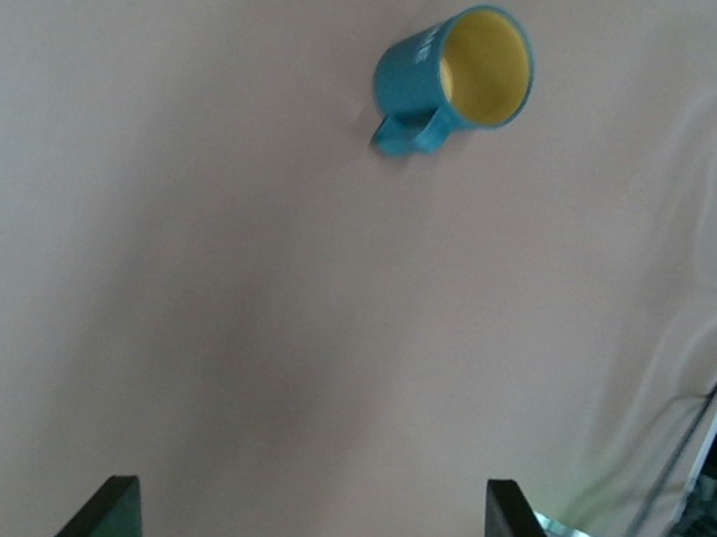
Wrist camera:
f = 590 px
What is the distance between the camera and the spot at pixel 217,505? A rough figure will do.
I'd estimate 44 cm.
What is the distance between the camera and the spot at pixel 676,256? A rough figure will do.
I'd estimate 66 cm.
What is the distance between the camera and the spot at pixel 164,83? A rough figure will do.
I'd estimate 39 cm.
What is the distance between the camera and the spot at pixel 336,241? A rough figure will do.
I'd estimate 46 cm.
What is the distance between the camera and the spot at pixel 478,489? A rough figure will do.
I'd estimate 57 cm.
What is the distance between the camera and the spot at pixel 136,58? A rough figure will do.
I'd estimate 38 cm.
